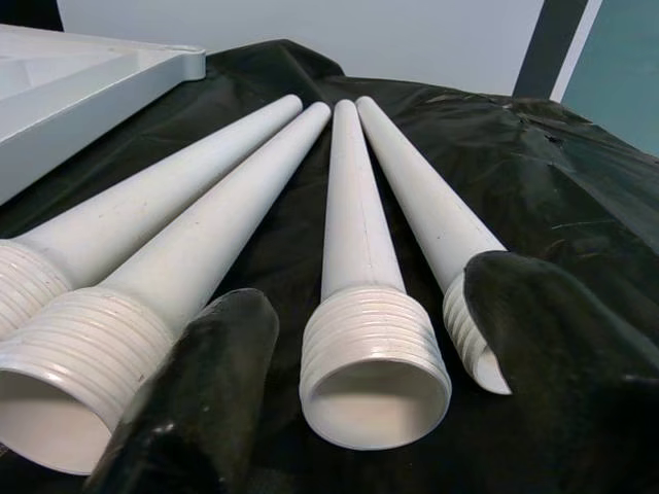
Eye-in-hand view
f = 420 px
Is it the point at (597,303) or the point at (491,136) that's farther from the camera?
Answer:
The point at (491,136).
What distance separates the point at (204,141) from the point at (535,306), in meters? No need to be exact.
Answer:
0.20 metres.
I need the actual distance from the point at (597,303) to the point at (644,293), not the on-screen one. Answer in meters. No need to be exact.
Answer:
0.12 metres.
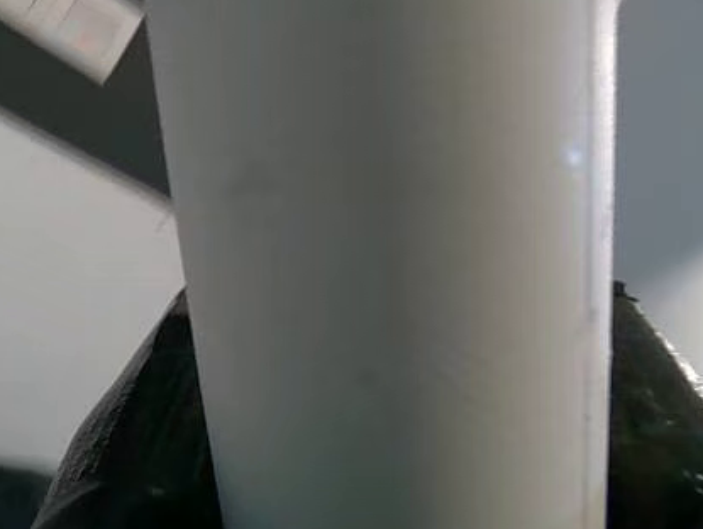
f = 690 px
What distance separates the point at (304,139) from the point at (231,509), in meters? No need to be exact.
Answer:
0.03 metres.
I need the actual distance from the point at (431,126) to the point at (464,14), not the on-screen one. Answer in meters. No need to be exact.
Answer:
0.01 metres.
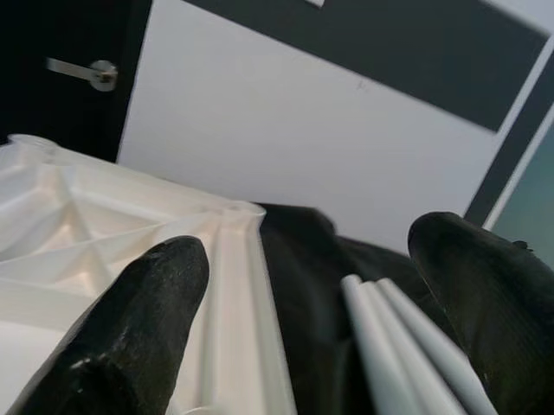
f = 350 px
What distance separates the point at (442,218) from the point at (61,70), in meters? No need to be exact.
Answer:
0.86 metres.
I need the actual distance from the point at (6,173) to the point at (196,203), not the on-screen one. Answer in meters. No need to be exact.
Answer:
0.24 metres.
